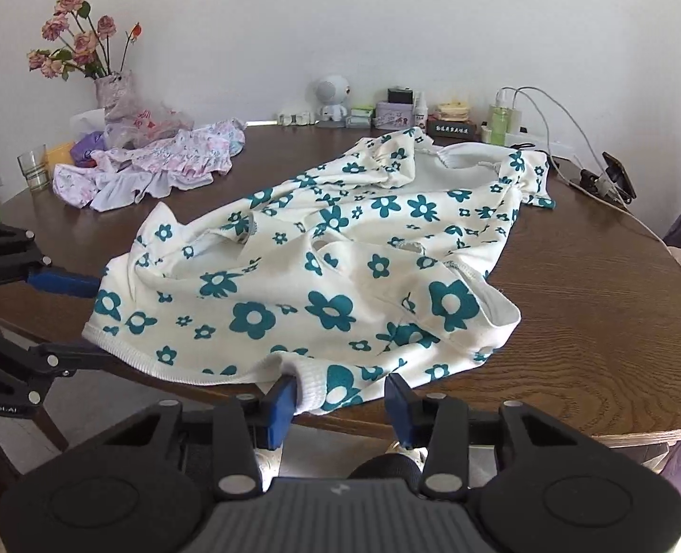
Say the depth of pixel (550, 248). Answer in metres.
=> 0.311 m from the camera.
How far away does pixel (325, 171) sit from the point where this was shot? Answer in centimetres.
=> It's about 41.6 cm away.
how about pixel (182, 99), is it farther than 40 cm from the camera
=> yes
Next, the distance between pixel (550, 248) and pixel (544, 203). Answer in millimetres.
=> Straight line: 116 mm.
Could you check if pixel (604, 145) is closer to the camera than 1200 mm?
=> yes
